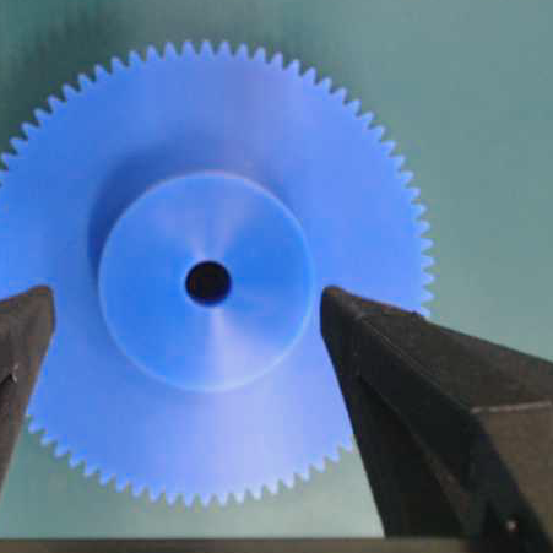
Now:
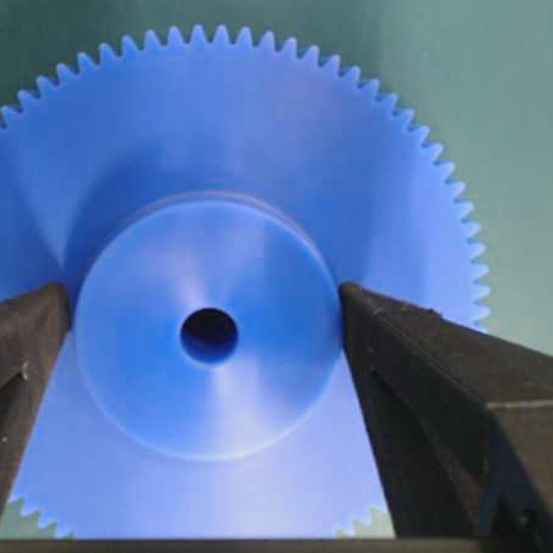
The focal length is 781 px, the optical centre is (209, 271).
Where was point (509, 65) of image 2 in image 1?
[438, 84]
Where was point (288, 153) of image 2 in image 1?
[264, 149]
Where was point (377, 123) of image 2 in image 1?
[333, 122]
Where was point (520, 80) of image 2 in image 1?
[448, 95]
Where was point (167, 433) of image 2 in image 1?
[176, 380]
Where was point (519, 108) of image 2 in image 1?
[450, 117]
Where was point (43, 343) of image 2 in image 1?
moved
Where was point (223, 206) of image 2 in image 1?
[214, 185]
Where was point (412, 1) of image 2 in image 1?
[355, 39]
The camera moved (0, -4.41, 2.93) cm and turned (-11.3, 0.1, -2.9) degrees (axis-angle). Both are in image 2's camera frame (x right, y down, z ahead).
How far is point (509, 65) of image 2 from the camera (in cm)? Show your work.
In image 1: (438, 84)
Lens distortion: small
Without the rotation = (438, 84) rotated by (11.3, -0.1, 2.9) degrees = (466, -76)
Disparity in y = -76 − 65 = -141 px
Pixels from centre = -76 − 271 = -347 px
Depth = (focal length × move down − pixels from centre × move ahead) ÷ disparity = (781 × (-4.41) − (-347) × 2.93) ÷ (-141) = (-3444.21 − (-1016.71)) ÷ (-141) = -2427.5 ÷ (-141) = 17.2 cm
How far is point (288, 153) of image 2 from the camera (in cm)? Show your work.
In image 1: (264, 149)
Lens distortion: small
Without the rotation = (264, 149) rotated by (11.3, -0.1, 2.9) degrees = (276, -13)
Disparity in y = -13 − 153 = -166 px
Pixels from centre = -13 − 271 = -284 px
Depth = (focal length × move down − pixels from centre × move ahead) ÷ disparity = (781 × (-4.41) − (-284) × 2.93) ÷ (-166) = (-3444.21 − (-832.12)) ÷ (-166) = -2612.09 ÷ (-166) = 15.7 cm
